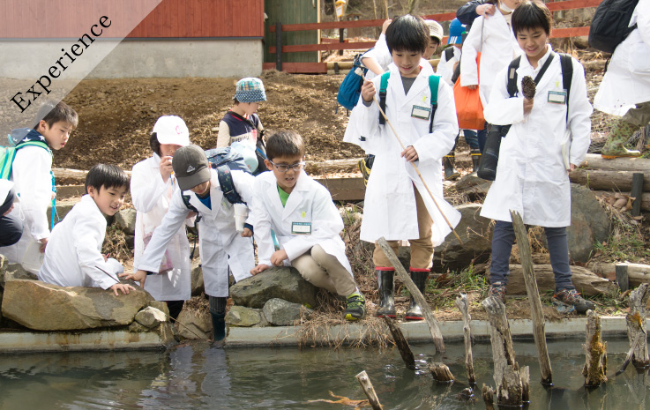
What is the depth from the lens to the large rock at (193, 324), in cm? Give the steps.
Edge pixels: (175, 323), (211, 323)
Real size across the view: about 29.0 cm
Apparent size = 211 - 175 = 36 px
Focal length: about 640 px
Depth = focal length * real size / apparent size = 640 * 29.0 / 36 = 515.6 cm
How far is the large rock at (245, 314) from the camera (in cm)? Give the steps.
Edge pixels: (225, 315), (261, 318)
Real size across the view: about 25.7 cm
Apparent size = sqrt((261 - 225)^2 + (318 - 315)^2) = 36 px
Depth = focal length * real size / apparent size = 640 * 25.7 / 36 = 456.9 cm
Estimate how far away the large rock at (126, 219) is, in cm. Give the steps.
Edge pixels: (128, 208), (128, 235)
Real size across the view: about 27.8 cm
Apparent size = 235 - 208 = 27 px
Depth = focal length * real size / apparent size = 640 * 27.8 / 27 = 659.0 cm
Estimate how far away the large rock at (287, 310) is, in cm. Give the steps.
Edge pixels: (263, 306), (308, 318)
Real size across the view: about 32.9 cm
Apparent size = sqrt((308 - 263)^2 + (318 - 306)^2) = 47 px
Depth = focal length * real size / apparent size = 640 * 32.9 / 47 = 448.0 cm
